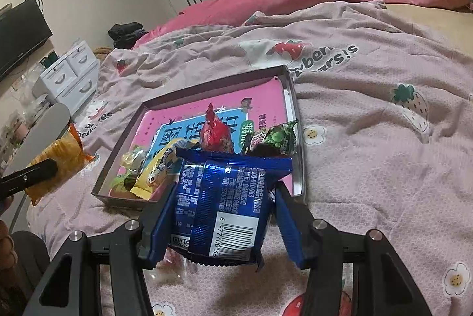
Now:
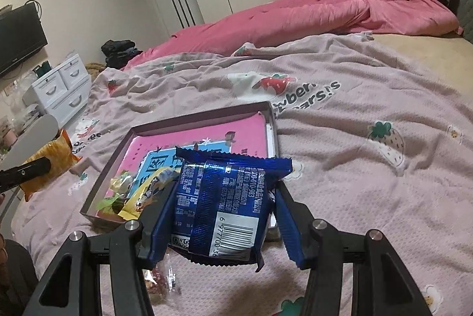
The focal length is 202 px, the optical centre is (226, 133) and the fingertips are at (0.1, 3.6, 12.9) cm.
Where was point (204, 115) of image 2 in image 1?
[218, 83]
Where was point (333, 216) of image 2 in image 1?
[363, 182]
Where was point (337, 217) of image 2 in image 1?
[366, 183]
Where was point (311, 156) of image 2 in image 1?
[334, 120]
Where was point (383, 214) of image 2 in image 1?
[412, 182]
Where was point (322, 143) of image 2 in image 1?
[344, 106]
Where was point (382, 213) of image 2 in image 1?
[411, 181]
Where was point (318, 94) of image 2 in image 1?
[336, 57]
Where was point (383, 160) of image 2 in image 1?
[408, 125]
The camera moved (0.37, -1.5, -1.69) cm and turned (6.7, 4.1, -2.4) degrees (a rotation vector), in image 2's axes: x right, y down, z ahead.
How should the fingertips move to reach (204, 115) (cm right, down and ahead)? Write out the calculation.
Match in image 1: (218, 83)
Lens distortion: small
Corrected for the turn = (218, 83) rotated by (-6.7, -4.1, 2.4) degrees = (205, 107)
Parallax in y = 107 - 115 = -8 px, too small to triangulate
Depth ≈ 37.1 cm
Right of the camera = (x - centre x) × depth / focal length = (204 - 226) × 37.1 / 202 = -4.0 cm
Down from the camera = (y - centre y) × depth / focal length = (115 - 133) × 37.1 / 202 = -3.3 cm
From the fingertips = (right, down, depth) - fingertips = (-4.0, -3.3, 37.1) - (0.1, 3.6, 12.9) = (-4.1, -6.9, 24.2) cm
Is that point where the fingertips would close? no
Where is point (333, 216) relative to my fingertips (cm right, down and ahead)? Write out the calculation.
Match in image 1: (363, 182)
Lens distortion: too large to triangulate
Depth ≈ 16.6 cm
Right of the camera ≈ 10.6 cm
Down from the camera ≈ 8.2 cm
From the fingertips = (right, down, depth) - fingertips = (10.6, 8.2, 16.6) - (0.1, 3.6, 12.9) = (10.5, 4.6, 3.7) cm
Is that point where the fingertips would close? no
